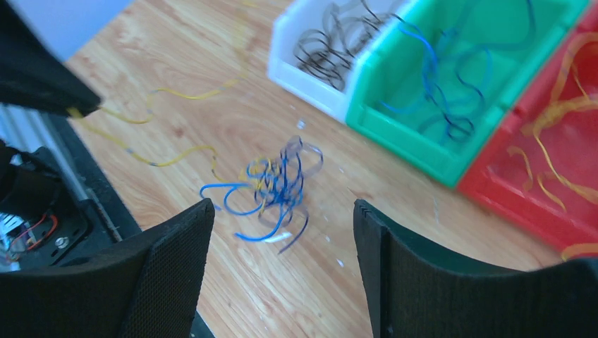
Q1. What's the depth to the surface at (x=245, y=298)? Measure in inches. Tell me briefly.
A1. Roughly 12.0 inches.

Q2. Given 8 inches, is the surface at (x=182, y=85) nearer the camera than that? True or false?
A2. false

Q3. distance from camera to the surface at (x=226, y=309)? Measure in inches. Tell me briefly.
A3. Approximately 12.0 inches.

Q4. Estimate how far from the lens the surface at (x=269, y=203) is. Measure in inches. Tell me briefly.
A4. It's about 13.3 inches away.

Q5. Between the surface at (x=267, y=120) and the surface at (x=269, y=203), what's the distance? Measure in inches. Tell me briefly.
A5. Roughly 4.3 inches in a straight line.

Q6. Distance from camera to the surface at (x=349, y=198): does it exceed 20 inches? True or false?
A6. false

Q7. what depth is the surface at (x=267, y=120) at
Measure in inches. Tell me briefly.
A7. The surface at (x=267, y=120) sits about 15.1 inches away.

